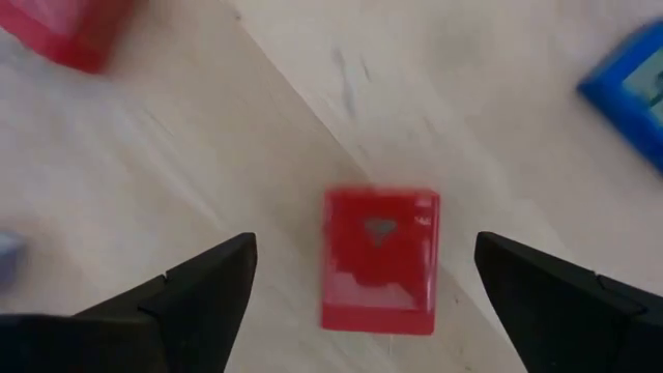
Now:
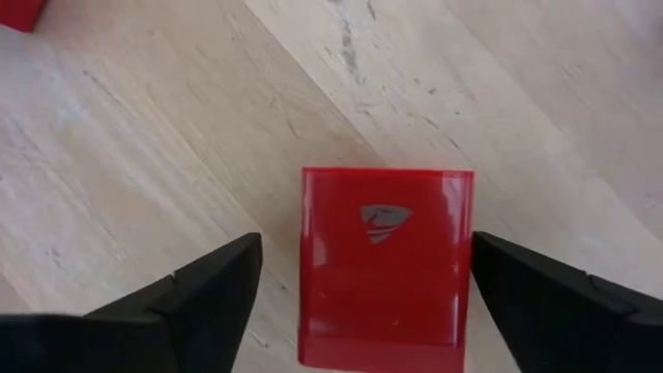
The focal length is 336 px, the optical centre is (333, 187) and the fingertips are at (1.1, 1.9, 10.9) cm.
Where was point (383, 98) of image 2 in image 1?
[371, 135]
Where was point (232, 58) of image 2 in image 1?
[259, 99]
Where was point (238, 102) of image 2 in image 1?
[260, 130]
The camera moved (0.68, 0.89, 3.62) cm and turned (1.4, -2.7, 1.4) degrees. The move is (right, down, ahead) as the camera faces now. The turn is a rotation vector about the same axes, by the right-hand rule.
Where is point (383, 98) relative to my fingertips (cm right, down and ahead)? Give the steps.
Match in image 1: (371, 135)
Lens distortion: small
Corrected for the turn = (371, 135) rotated by (-1.4, 2.7, -1.4) degrees = (386, 142)
Shift in y = 142 - 98 = 44 px
Pixels from centre = 142 - 187 = -45 px
Depth = (focal length * move down - pixels from centre * move ahead) / shift = (336 * 0.89 - (-45) * 3.62) / 44 = (299.04 - (-162.9)) / 44 = 461.94 / 44 = 10.5 cm
Right of the camera = (x - centre x) * depth / focal length = (383 - 333) * 10.5 / 336 = 1.6 cm
Down from the camera = (y - centre y) * depth / focal length = (98 - 187) * 10.5 / 336 = -2.8 cm
Offset = (right, down, depth) - fingertips = (1.6, -2.8, 10.5) - (1.1, 1.9, 10.9) = (0.5, -4.7, -0.4) cm
Would the fingertips close on that exact spot? no
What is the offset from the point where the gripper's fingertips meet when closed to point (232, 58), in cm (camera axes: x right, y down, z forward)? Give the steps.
Match in image 1: (259, 99)
Lens distortion: small
Corrected for the turn = (259, 99) rotated by (-1.4, 2.7, -1.4) degrees = (274, 110)
Shift in y = 110 - 58 = 52 px
Pixels from centre = 110 - 187 = -77 px
Depth = (focal length * move down - pixels from centre * move ahead) / shift = (336 * 0.89 - (-77) * 3.62) / 52 = (299.04 - (-278.74)) / 52 = 577.78 / 52 = 11.1 cm
Right of the camera = (x - centre x) * depth / focal length = (232 - 333) * 11.1 / 336 = -3.3 cm
Down from the camera = (y - centre y) * depth / focal length = (58 - 187) * 11.1 / 336 = -4.3 cm
Offset = (right, down, depth) - fingertips = (-3.3, -4.3, 11.1) - (1.1, 1.9, 10.9) = (-4.4, -6.2, 0.2) cm
Would the fingertips close on that exact spot? no
